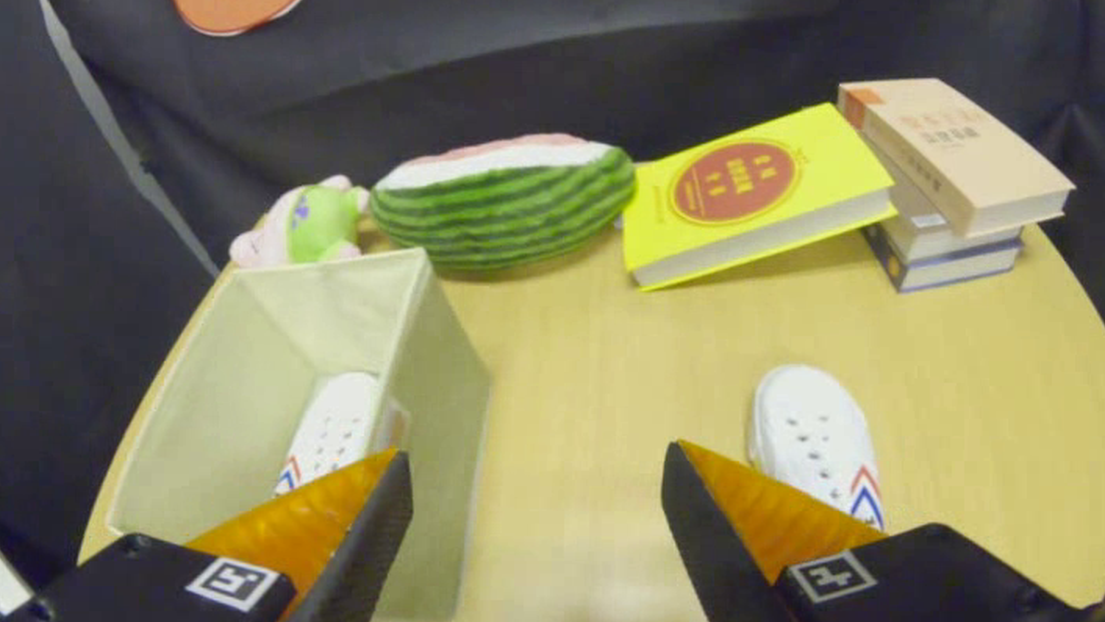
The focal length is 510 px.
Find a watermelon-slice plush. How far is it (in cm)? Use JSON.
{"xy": [504, 203], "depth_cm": 47.6}
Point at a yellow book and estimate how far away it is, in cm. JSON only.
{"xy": [782, 183], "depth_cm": 43.0}
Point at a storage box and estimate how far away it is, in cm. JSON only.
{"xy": [296, 324], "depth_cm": 40.4}
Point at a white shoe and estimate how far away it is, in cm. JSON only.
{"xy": [808, 425], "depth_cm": 28.3}
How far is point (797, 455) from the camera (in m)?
0.268
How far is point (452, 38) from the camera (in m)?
0.638
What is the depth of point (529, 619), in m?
0.254
